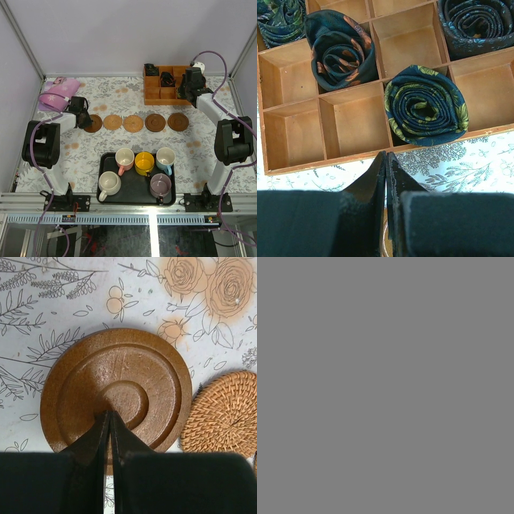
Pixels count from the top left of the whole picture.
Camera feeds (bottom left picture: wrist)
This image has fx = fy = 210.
**Question:** What margin of depth does the woven coaster seen at (233,412) have over the spot at pixel (71,398), in millimetres?
**Answer:** 56 mm

**Question:** What margin of depth does the spot at pixel (238,339) have over the spot at pixel (67,339), in millimetres?
**Answer:** 44 mm

**Question:** Camera-to-dark wooden coaster seen at (115,391) range, in millimetres?
**Answer:** 141 mm

**Question:** Is the spot at pixel (169,399) in excess of 310 mm from the lens? Write 1 for yes and 0 for no.
**Answer:** 0

**Question:** Where along the depth axis is the spot at pixel (130,306), counting from the camera, in millimetres?
**Answer:** 136 mm

**Question:** What's the distance to the spot at pixel (184,288) from the camera position, in millimetres?
**Answer:** 145 mm

